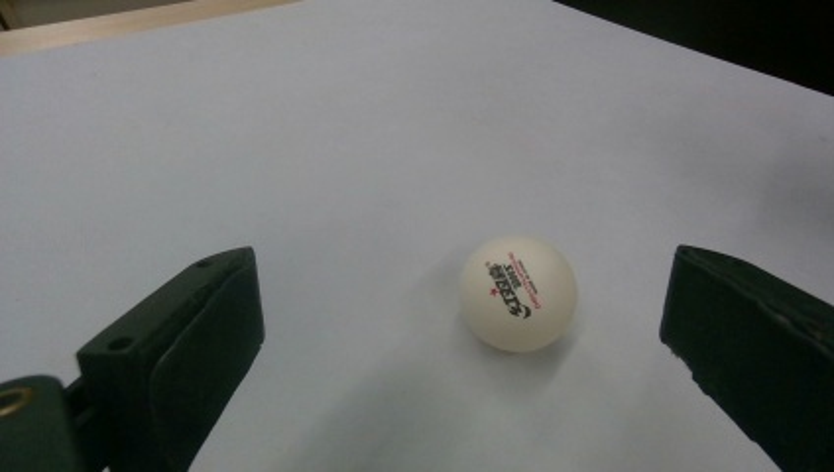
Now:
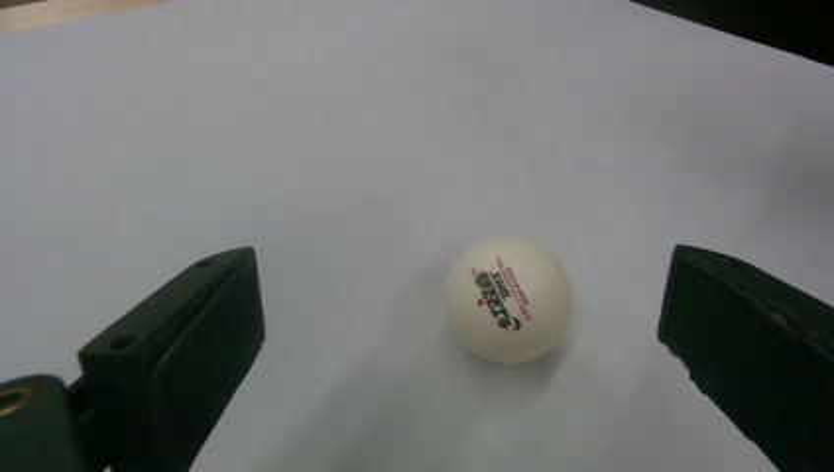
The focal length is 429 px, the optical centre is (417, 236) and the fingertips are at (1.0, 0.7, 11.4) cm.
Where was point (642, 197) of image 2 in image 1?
[642, 206]
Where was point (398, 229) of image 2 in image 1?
[410, 232]
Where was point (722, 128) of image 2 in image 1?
[718, 146]
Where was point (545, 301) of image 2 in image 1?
[554, 292]
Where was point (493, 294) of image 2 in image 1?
[506, 284]
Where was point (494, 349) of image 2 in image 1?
[505, 337]
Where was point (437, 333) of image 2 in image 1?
[450, 326]
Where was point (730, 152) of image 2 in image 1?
[726, 167]
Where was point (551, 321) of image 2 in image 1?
[559, 310]
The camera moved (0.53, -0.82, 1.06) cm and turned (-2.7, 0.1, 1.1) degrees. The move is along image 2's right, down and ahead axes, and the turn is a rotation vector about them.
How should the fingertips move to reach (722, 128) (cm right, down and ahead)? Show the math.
Same point in image 1: (718, 146)
Lens distortion: small
Without the rotation = (718, 146) rotated by (2.7, -0.1, -1.1) degrees = (718, 119)
Parallax in y = 119 - 128 = -9 px, too small to triangulate
Estimated depth ≈ 25.7 cm
Right of the camera ≈ 18.5 cm
Down from the camera ≈ -6.5 cm
Offset = (right, down, depth) - fingertips = (18.5, -6.5, 25.7) - (1.0, 0.7, 11.4) = (17.5, -7.2, 14.3) cm
Between the fingers? no
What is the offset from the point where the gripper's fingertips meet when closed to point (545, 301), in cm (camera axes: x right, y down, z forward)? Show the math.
Same point in image 1: (554, 292)
Lens distortion: small
Without the rotation = (554, 292) rotated by (2.7, -0.1, -1.1) degrees = (553, 269)
Parallax in y = 269 - 301 = -32 px
Pixels from centre = 269 - 236 = 33 px
Depth = (focal length · move down - pixels from centre · move ahead) / parallax = (429 · (-0.82) - 33 · 1.06) / (-32) = (-351.78 - 34.98) / (-32) = -386.76 / (-32) = 12.1 cm
Right of the camera = (x - centre x) · depth / focal length = (545 - 417) · 12.1 / 429 = 3.6 cm
Down from the camera = (y - centre y) · depth / focal length = (301 - 236) · 12.1 / 429 = 1.8 cm
Offset = (right, down, depth) - fingertips = (3.6, 1.8, 12.1) - (1.0, 0.7, 11.4) = (2.6, 1.1, 0.7) cm
Between the fingers? maybe
